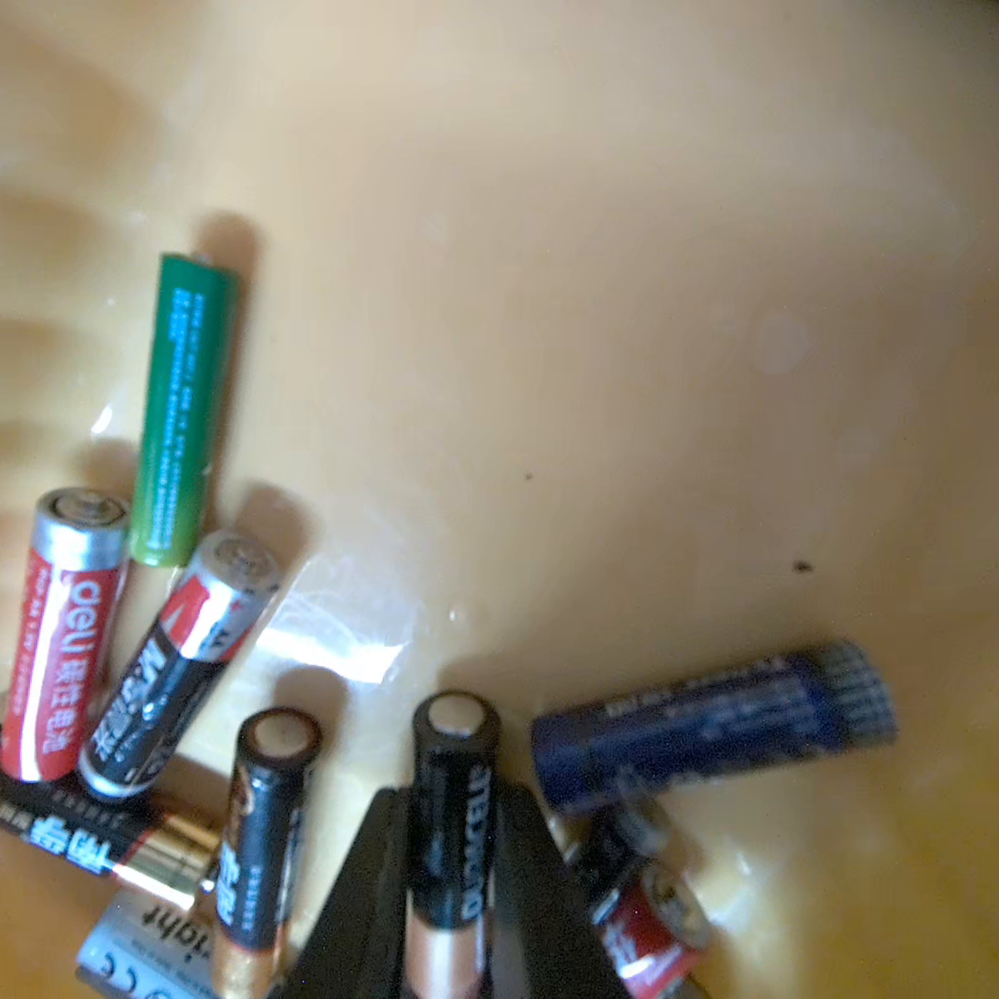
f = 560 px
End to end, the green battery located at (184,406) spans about 1.6 inches.
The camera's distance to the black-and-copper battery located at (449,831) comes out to 3.2 inches.
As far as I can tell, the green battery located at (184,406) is 3.1 inches from the camera.
